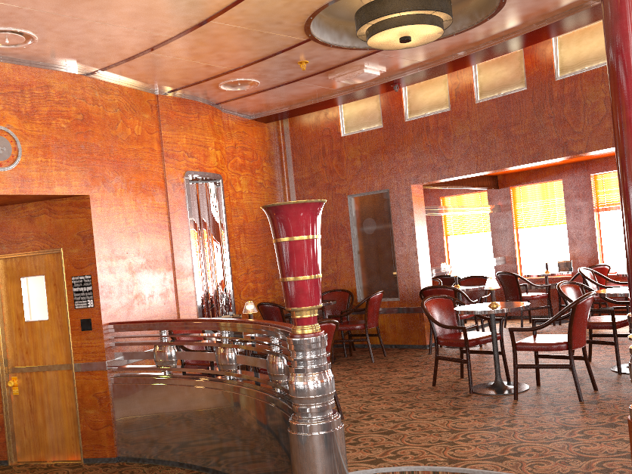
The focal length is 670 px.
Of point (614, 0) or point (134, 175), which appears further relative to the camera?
point (134, 175)

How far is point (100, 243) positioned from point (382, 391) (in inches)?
115

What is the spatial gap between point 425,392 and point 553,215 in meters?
5.15

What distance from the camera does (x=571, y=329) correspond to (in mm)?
5139

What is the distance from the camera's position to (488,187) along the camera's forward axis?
10275mm

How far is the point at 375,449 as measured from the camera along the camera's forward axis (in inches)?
172

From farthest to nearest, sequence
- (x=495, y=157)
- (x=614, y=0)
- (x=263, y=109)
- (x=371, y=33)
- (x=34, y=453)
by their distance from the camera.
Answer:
(x=263, y=109) → (x=495, y=157) → (x=34, y=453) → (x=371, y=33) → (x=614, y=0)

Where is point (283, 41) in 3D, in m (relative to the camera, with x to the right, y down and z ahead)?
(-0.28, -1.72, 5.97)

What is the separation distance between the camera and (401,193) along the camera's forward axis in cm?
848

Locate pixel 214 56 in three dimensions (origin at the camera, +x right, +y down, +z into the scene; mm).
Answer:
(-930, -1651, 6168)

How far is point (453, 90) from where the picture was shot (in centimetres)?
791

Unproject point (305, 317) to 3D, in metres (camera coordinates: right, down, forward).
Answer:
(-0.06, 0.46, 3.83)

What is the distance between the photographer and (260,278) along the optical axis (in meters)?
8.67

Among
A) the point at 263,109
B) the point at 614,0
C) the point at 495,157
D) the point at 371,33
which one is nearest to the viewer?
the point at 614,0

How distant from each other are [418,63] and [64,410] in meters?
4.96

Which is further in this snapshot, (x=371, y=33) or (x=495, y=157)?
(x=495, y=157)

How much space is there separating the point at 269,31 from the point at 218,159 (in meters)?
2.52

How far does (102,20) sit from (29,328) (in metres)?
3.02

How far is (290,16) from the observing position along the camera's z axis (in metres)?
5.35

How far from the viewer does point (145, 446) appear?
19.4 feet

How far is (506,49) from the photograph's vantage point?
676 cm

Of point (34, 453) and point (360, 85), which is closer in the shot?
point (34, 453)

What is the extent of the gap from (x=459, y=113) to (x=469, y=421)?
4.15m
